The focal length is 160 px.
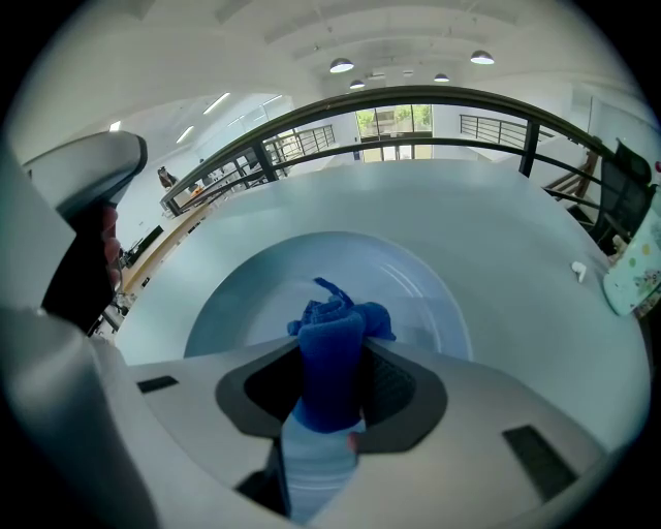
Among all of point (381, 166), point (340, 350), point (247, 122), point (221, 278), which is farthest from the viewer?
point (247, 122)

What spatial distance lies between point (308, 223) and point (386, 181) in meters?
0.225

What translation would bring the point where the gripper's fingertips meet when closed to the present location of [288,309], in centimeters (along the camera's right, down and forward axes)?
(-3.7, 0.6, 5.4)

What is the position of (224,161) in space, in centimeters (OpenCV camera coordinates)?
(-70.4, -63.7, 82.1)

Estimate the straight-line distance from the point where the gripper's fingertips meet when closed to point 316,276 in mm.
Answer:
81

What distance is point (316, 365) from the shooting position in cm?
7.8

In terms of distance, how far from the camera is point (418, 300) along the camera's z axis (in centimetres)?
12.2

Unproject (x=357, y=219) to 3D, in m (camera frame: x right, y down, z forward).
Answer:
(0.049, -0.062, 0.253)

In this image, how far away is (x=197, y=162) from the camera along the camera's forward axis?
13.781 feet

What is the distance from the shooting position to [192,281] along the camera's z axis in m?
0.252

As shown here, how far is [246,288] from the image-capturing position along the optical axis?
183 millimetres

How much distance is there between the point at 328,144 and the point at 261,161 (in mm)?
6415

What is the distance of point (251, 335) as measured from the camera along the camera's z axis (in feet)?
0.479

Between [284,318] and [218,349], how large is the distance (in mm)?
85

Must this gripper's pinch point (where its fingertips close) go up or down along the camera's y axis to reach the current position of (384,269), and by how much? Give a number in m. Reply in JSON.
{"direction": "up", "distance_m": 0.039}

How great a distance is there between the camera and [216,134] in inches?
149.77

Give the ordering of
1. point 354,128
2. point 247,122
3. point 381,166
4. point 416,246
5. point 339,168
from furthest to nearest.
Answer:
point 354,128
point 247,122
point 339,168
point 381,166
point 416,246

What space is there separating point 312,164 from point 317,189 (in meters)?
4.853

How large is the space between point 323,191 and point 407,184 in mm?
205

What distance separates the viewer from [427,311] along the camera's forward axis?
11.3 centimetres

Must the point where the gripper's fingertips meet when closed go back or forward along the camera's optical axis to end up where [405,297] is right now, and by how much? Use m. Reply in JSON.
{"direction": "forward", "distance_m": 0.025}

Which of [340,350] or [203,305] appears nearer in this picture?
[340,350]

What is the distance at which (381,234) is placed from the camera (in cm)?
21.3

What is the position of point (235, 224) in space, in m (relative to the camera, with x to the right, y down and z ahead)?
(-0.261, -0.088, 0.389)

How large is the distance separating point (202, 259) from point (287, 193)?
301 mm

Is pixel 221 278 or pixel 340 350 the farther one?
pixel 221 278

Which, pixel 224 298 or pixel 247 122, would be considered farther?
pixel 247 122
